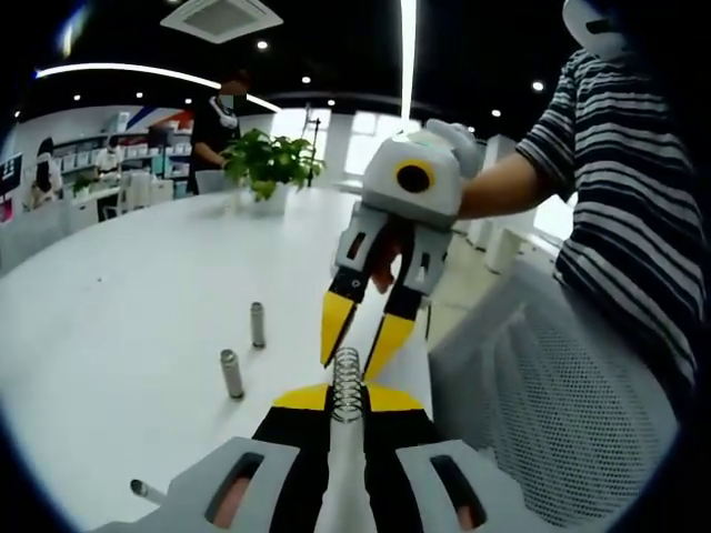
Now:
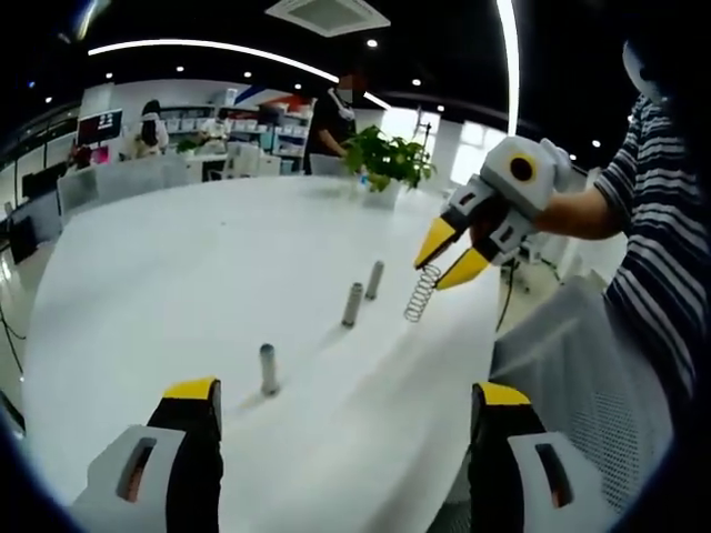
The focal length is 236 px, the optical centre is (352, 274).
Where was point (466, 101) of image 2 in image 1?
[357, 92]
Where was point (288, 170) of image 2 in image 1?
[182, 192]
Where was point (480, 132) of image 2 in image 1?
[372, 120]
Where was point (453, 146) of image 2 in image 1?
[345, 138]
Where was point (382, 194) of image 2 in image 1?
[270, 202]
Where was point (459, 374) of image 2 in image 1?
hidden
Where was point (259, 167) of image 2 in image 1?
[151, 194]
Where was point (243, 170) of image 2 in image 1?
[136, 201]
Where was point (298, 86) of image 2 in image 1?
[188, 100]
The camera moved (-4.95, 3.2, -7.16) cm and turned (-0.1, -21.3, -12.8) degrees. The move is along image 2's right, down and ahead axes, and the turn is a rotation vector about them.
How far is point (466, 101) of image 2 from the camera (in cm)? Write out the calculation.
Match in image 1: (357, 92)
Lens distortion: too large to triangulate
Depth by eye ≈ 316.9 cm
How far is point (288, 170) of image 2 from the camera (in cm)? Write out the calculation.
Match in image 1: (182, 192)
Lens distortion: too large to triangulate
Depth by eye ≈ 417.7 cm
